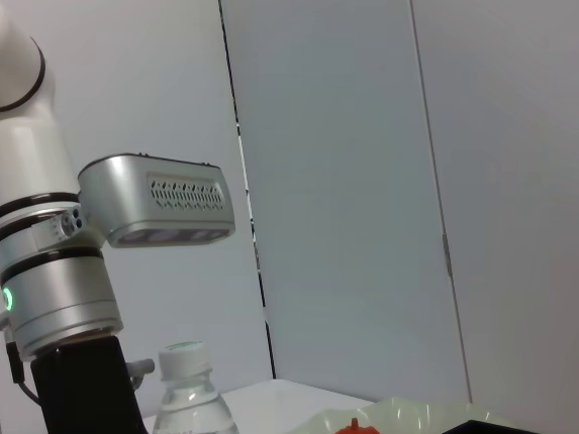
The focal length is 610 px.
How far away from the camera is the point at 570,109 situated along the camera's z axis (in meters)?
0.53

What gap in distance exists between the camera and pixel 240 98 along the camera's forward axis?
98.8 cm

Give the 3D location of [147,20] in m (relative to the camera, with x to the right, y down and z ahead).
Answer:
(-0.218, -0.301, 0.943)

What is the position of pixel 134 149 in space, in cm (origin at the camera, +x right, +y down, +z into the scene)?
(-23.1, -10.1, 92.0)

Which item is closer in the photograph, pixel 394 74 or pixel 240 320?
pixel 394 74

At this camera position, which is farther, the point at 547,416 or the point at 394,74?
the point at 394,74

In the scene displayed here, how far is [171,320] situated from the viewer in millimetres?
930

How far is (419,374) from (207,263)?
0.39m

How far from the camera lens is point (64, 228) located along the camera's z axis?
1.050 feet

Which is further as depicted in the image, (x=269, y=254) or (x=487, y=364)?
(x=269, y=254)

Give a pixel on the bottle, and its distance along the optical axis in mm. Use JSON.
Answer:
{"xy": [194, 403], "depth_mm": 363}

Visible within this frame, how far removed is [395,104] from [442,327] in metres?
0.26

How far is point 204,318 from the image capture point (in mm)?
956

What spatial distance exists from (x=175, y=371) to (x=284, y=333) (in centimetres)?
60.6

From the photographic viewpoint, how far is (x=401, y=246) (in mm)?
723

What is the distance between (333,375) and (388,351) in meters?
0.13

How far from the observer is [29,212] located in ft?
1.06

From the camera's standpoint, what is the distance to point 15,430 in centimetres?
82.8
